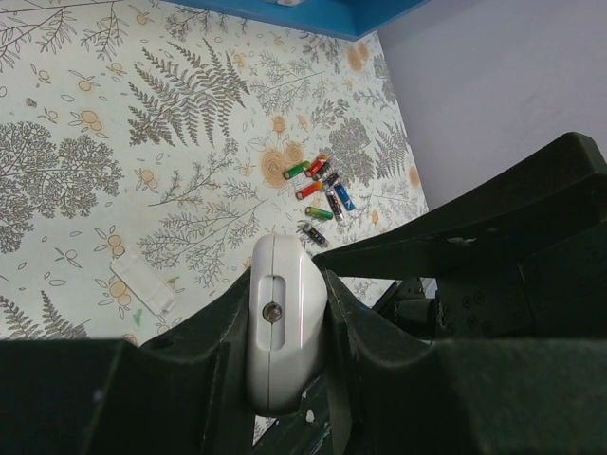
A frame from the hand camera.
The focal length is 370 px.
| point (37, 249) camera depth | 245 millimetres |
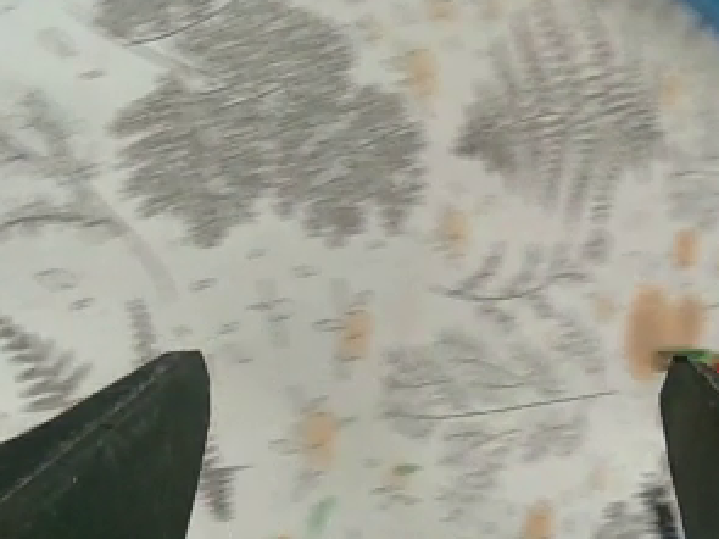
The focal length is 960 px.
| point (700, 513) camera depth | 126 millimetres |
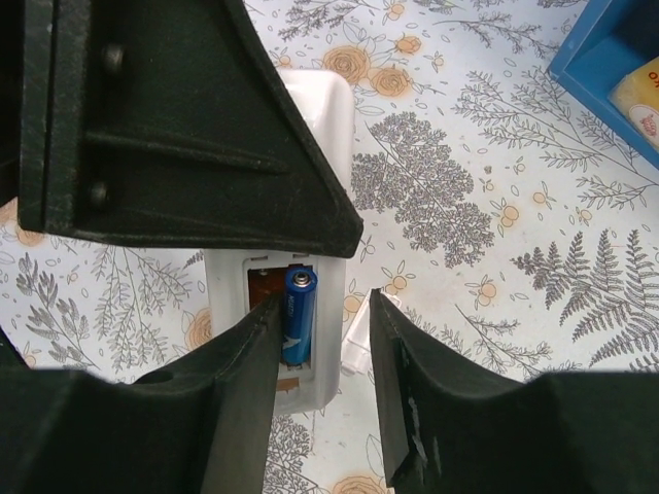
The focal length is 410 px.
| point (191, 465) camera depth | 60 millimetres |
